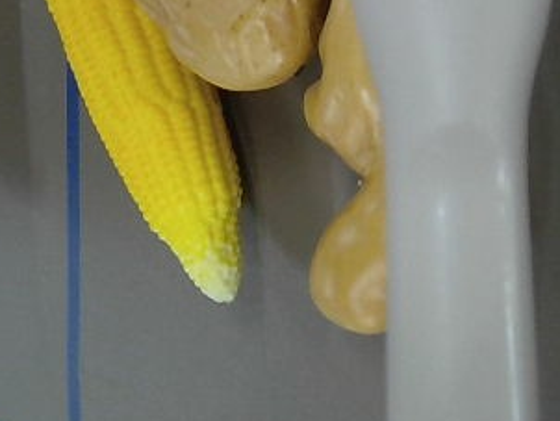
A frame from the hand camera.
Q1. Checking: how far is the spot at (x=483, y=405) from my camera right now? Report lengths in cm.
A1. 12.5 cm.

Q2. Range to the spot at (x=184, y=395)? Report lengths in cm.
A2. 38.8 cm.

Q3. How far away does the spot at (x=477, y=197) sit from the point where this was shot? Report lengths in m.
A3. 0.127 m.

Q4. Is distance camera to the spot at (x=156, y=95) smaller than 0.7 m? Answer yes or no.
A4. Yes.

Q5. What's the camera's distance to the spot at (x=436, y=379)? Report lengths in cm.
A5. 12.7 cm.

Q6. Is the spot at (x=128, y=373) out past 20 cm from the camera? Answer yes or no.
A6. Yes.

